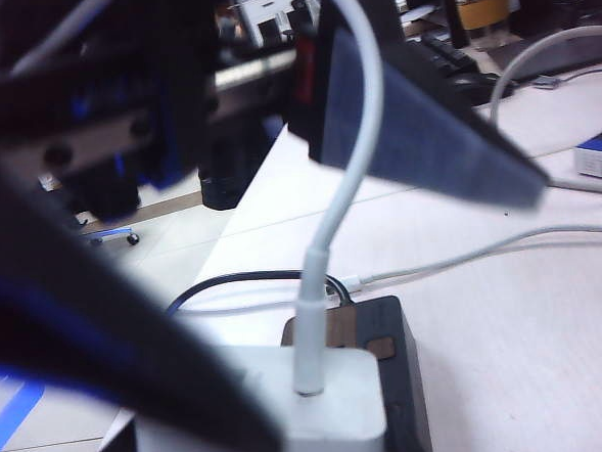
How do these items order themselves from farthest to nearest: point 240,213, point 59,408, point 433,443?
point 59,408 > point 240,213 > point 433,443

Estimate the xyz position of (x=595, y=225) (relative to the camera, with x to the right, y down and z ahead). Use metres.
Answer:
(0.198, 0.000, 0.310)

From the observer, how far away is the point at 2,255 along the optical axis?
6.6 cm

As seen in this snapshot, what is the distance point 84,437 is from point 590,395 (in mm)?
1561

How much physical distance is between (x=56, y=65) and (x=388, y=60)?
0.076m

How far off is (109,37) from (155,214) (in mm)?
2971

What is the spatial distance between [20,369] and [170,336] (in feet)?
0.101

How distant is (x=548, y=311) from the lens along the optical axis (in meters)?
0.258

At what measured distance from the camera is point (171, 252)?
2308 millimetres

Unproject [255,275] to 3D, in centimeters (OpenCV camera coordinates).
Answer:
(-3.8, 4.1, 38.5)

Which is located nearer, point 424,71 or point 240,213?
point 424,71

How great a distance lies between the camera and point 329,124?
0.462ft

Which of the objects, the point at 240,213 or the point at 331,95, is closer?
the point at 331,95

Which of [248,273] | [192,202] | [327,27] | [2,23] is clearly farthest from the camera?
[192,202]

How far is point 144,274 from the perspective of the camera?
85.76 inches

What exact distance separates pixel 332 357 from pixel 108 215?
3.15 inches

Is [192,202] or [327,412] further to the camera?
[192,202]

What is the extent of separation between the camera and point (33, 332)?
0.077m

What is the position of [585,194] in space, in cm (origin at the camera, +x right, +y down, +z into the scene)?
(21.2, -2.3, 34.3)

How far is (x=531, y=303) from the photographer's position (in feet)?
0.878

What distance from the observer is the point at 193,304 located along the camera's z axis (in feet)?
1.327

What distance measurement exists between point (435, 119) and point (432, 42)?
2.762 feet

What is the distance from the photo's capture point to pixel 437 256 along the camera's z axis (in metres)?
0.341
